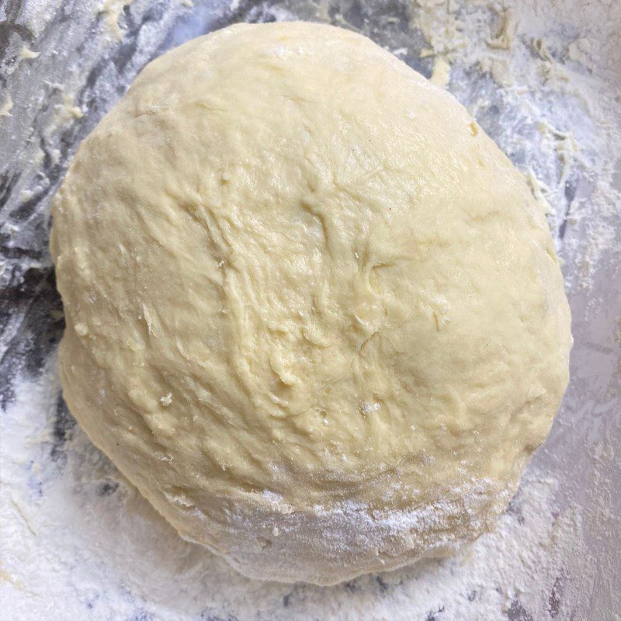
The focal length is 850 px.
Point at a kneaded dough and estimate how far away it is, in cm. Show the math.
Location: (307, 303)
Edges: (179, 50), (435, 555)
Apparent size = sqrt((435 - 179)**2 + (555 - 50)**2) = 566 px
True size ~ 21.5 cm
Distance = focal length * true size / apparent size = 850 * 21.5 / 566 = 32.3 cm
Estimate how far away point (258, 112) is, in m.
0.32
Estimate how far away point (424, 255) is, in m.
0.32
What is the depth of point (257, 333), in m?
0.32
